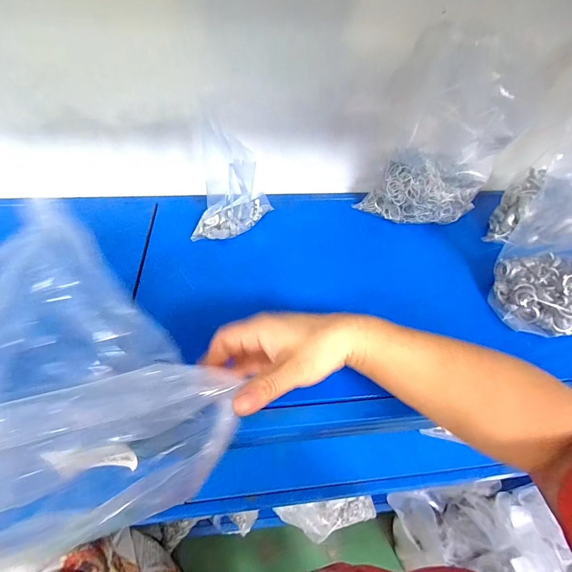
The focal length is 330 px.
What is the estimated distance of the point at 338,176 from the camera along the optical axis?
587 millimetres

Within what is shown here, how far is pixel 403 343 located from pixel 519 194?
0.42 m

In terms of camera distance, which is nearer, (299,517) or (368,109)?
(368,109)

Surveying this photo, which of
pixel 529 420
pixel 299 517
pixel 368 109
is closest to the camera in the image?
pixel 529 420

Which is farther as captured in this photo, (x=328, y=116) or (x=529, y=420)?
(x=328, y=116)

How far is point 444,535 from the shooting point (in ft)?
3.18

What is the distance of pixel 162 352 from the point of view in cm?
28.2

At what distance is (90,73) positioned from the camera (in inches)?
17.45

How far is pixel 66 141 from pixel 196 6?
0.26 m

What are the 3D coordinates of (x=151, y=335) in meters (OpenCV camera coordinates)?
(-0.117, 0.043, 0.291)

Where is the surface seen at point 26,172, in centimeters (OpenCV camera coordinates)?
(-39.9, -17.5, 51.5)

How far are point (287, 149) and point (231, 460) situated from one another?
2.034ft

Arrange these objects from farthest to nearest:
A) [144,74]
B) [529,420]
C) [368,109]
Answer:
[368,109]
[144,74]
[529,420]

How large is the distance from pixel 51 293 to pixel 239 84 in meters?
0.38

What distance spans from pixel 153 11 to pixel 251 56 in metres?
0.13

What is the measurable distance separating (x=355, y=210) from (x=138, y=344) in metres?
0.42

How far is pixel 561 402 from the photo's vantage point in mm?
245

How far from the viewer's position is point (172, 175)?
1.781 ft

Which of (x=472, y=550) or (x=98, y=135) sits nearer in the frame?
(x=98, y=135)

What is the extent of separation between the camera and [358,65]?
18.71 inches

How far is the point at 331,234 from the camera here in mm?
537

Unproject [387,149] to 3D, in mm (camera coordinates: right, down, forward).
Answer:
(161, -217, 532)

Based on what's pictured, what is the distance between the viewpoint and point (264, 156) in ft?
1.82
